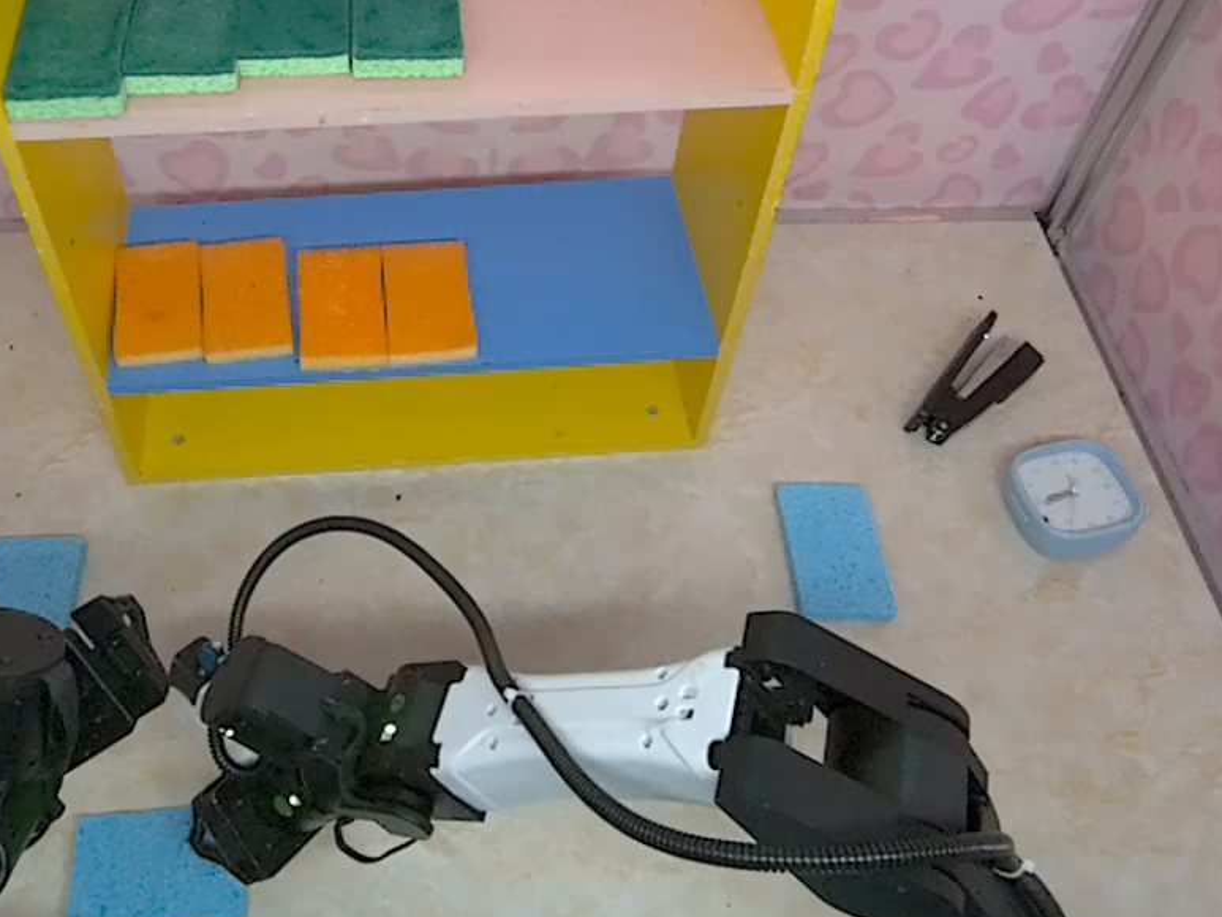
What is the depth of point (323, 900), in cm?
82.0
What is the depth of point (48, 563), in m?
0.97
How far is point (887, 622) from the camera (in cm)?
95.0
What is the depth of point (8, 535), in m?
1.00
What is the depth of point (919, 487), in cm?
103.2
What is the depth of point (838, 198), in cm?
125.8
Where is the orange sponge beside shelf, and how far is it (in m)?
(430, 310), 0.950 m
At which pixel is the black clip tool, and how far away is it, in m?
(949, 407), 1.050 m
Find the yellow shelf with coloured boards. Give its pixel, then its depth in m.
(519, 181), 1.218 m
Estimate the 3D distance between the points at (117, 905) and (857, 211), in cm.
95.7
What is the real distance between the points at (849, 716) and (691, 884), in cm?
34.9
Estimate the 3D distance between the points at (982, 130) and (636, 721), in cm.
87.7
